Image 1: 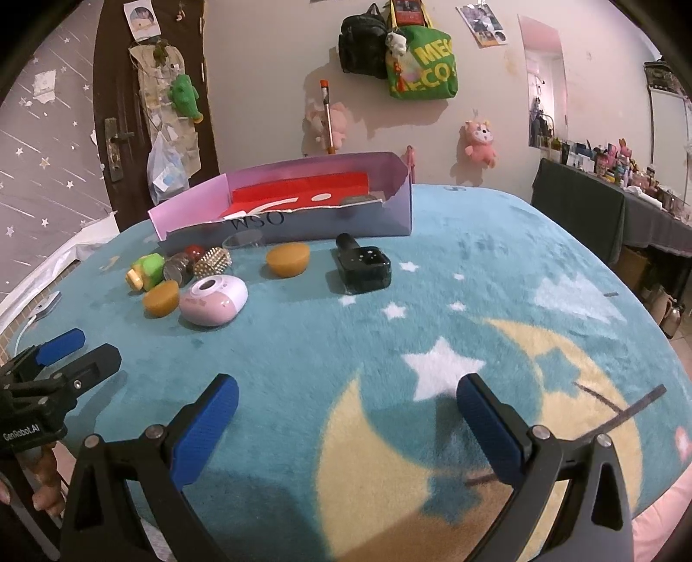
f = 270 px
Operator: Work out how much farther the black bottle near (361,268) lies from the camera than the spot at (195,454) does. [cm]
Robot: 11.0 centimeters.
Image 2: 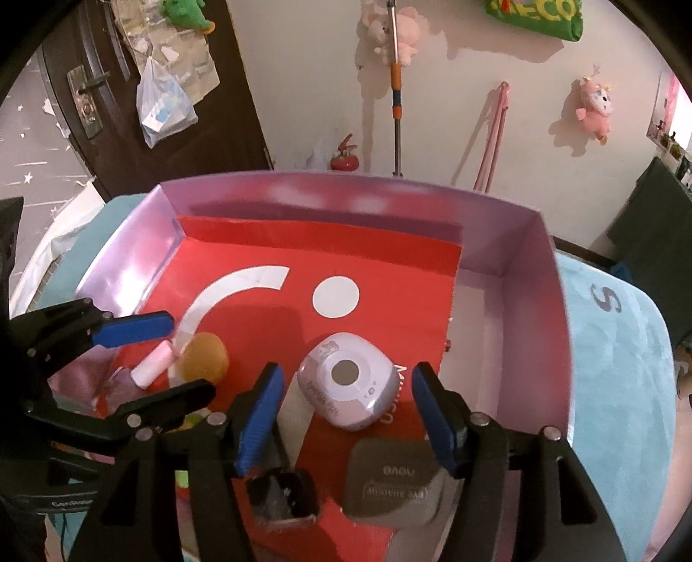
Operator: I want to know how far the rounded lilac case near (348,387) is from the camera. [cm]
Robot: 12.2 centimeters.
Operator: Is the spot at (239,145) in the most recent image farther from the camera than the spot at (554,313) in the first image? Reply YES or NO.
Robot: YES.
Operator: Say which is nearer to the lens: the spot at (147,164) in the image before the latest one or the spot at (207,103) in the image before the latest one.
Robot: The spot at (147,164) in the image before the latest one.
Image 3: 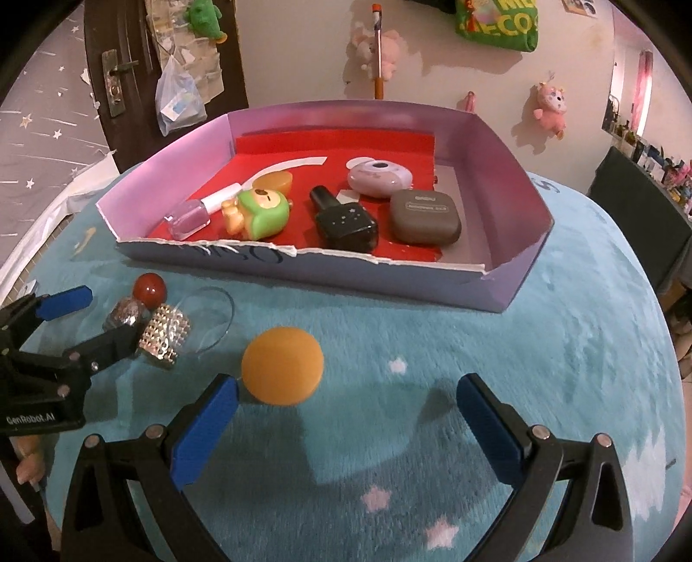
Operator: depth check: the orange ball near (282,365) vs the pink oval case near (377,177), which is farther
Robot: The pink oval case.
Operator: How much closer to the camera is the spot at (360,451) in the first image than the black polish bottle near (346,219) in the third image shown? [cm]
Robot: 6.5 centimeters.
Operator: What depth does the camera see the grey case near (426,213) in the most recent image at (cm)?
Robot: 16.4 centimeters.
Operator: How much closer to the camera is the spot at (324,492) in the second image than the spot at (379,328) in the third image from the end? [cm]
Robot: 4.0 centimeters.
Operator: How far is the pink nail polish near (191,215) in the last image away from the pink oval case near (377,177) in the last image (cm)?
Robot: 15.4 centimeters.
